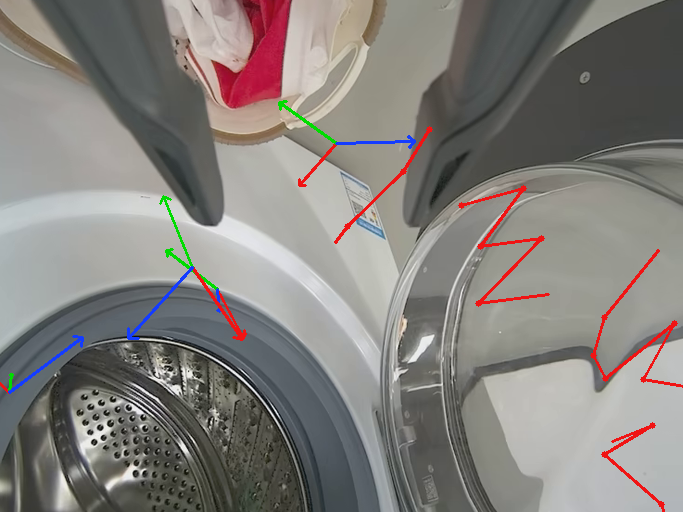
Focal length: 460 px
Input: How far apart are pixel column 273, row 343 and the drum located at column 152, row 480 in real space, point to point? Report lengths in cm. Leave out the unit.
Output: 35.7
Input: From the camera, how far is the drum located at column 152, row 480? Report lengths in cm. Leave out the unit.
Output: 61.6
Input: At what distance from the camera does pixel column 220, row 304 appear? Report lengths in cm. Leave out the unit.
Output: 41.3
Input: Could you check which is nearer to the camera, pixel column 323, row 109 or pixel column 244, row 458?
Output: pixel column 323, row 109
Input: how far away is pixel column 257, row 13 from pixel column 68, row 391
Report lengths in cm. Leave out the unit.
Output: 55.2
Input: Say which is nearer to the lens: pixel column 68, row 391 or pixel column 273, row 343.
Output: pixel column 273, row 343
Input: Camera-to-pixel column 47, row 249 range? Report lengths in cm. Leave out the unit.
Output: 31.7
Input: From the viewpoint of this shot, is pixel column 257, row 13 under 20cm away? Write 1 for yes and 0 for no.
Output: 0
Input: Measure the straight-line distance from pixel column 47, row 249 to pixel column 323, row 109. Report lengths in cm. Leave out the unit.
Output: 27.6
